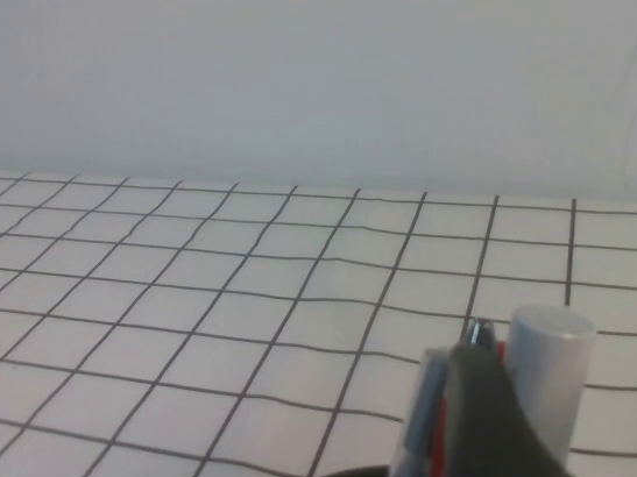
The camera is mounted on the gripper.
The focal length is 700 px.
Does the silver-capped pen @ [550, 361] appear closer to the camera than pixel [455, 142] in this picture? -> yes
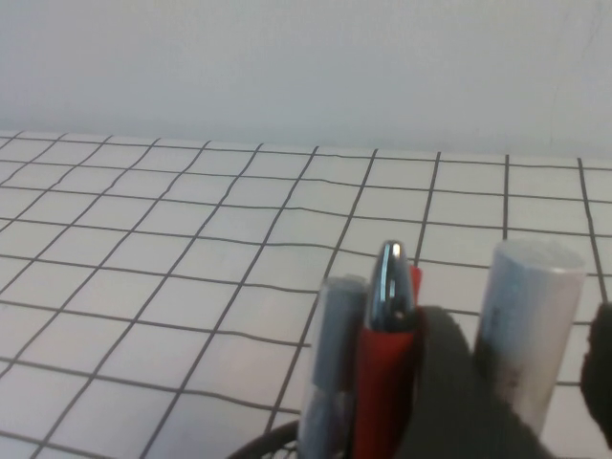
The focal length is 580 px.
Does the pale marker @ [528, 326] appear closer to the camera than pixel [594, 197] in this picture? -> yes
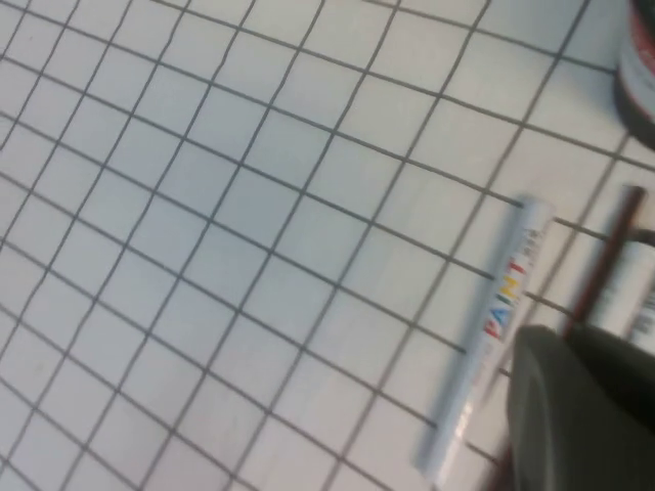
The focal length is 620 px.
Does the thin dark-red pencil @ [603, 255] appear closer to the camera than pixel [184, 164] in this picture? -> yes
